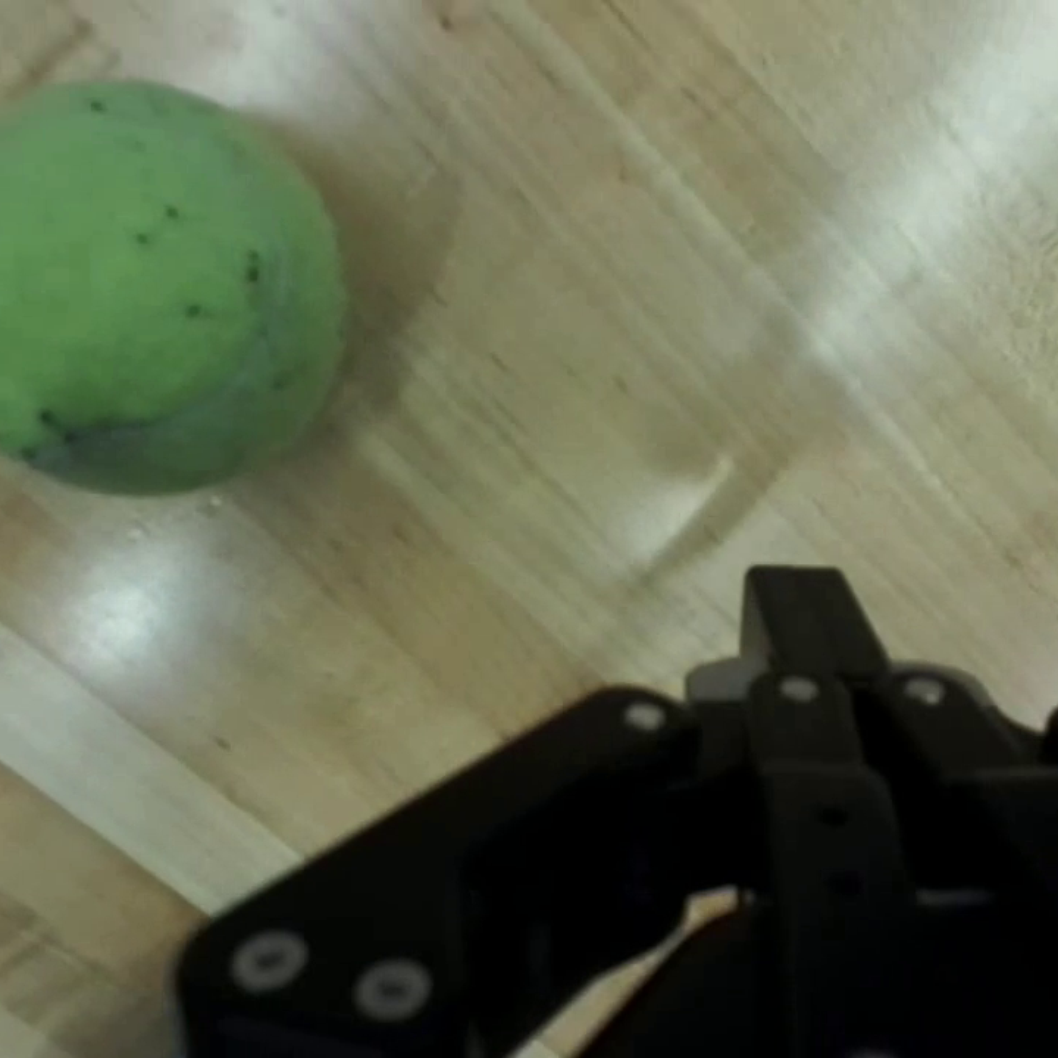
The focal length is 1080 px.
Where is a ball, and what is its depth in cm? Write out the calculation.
Location: (130, 288)
Edge pixels: (108, 491), (146, 81)
Apparent size = √((146 - 108)² + (491 - 81)²) = 412 px
Actual size ≈ 6.2 cm
Distance = focal length · actual size / apparent size = 1080 · 6.2 / 412 = 16.3 cm
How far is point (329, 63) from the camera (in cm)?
19.8
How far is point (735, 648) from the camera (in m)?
0.237
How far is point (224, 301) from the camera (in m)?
0.153
